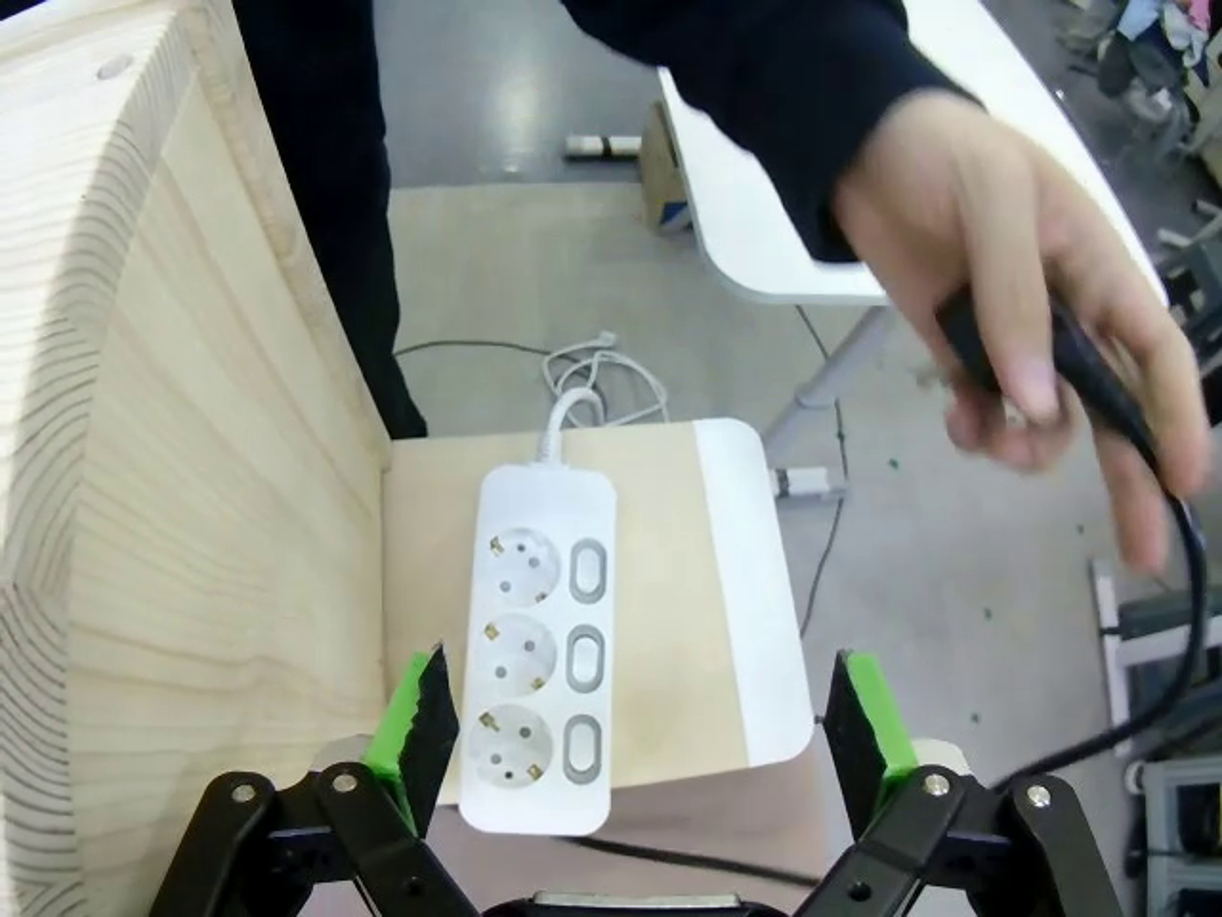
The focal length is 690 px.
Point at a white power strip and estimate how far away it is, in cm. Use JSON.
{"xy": [541, 635], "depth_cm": 30.9}
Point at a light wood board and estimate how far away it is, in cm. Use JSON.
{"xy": [193, 444], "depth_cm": 12.8}
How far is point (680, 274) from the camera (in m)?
1.577
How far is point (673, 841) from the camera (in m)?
0.367
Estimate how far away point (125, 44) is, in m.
0.092
